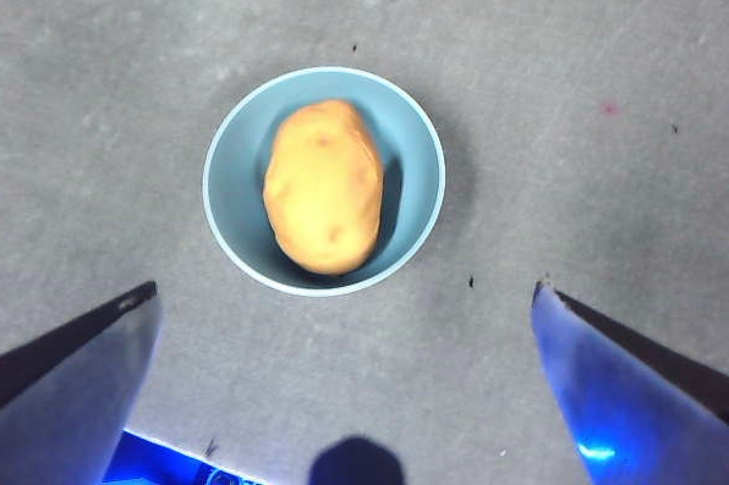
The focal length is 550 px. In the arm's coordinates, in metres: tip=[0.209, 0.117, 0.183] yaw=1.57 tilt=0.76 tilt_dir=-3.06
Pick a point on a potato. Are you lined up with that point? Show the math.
Potato: pixel (325, 170)
Where the gripper would land if it went straight down: (368, 360)
Gap right in the image: about -0.019 m
Gap up in the image: about 0.086 m
Image right, in the arm's axes = (cos(yaw), sin(yaw)) = (cos(1.57), sin(1.57)) = (0.001, 1.000)
Image up, in the arm's axes = (-sin(yaw), cos(yaw)) = (-1.000, 0.001)
Move = gap right * image right + gap up * image up = -0.019 * (0.001, 1.000) + 0.086 * (-1.000, 0.001) = (-0.086, -0.019) m
New position = tip + move = (0.209, 0.117) + (-0.086, -0.019) = (0.123, 0.098) m
Length of the move = sqrt((-0.086)^2 + (-0.019)^2) = 0.088 m
Lined up (within 0.02 m)? 0.088 >= 0.02, so no
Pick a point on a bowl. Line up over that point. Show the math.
Bowl: pixel (401, 127)
Where the gripper would land if it went straight down: (368, 360)
Gap right in the image: about 0.020 m
Gap up in the image: about 0.120 m
Image right, in the arm's axes = (cos(yaw), sin(yaw)) = (cos(1.57), sin(1.57)) = (0.001, 1.000)
Image up, in the arm's axes = (-sin(yaw), cos(yaw)) = (-1.000, 0.001)
Move = gap right * image right + gap up * image up = 0.020 * (0.001, 1.000) + 0.120 * (-1.000, 0.001) = (-0.120, 0.020) m
New position = tip + move = (0.209, 0.117) + (-0.120, 0.020) = (0.089, 0.137) m
Length of the move = sqrt((-0.120)^2 + 0.020^2) = 0.122 m
Lined up before moving (within 0.02 m)? 0.122 >= 0.02, so no
